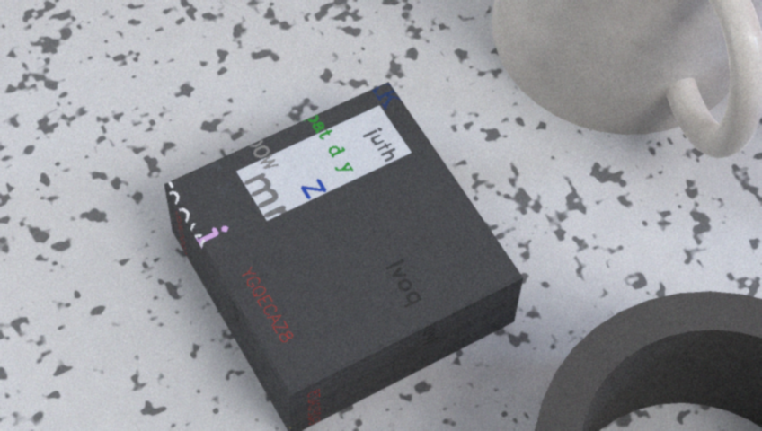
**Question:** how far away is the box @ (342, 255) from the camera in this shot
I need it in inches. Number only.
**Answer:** 18.7

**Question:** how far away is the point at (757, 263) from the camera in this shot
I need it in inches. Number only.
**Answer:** 20.1

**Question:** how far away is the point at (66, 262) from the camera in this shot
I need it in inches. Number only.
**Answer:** 19.9

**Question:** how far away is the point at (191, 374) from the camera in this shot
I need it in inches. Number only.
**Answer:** 19.2

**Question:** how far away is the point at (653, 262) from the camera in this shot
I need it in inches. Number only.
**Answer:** 20.1

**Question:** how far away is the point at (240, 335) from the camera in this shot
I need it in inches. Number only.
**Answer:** 18.9

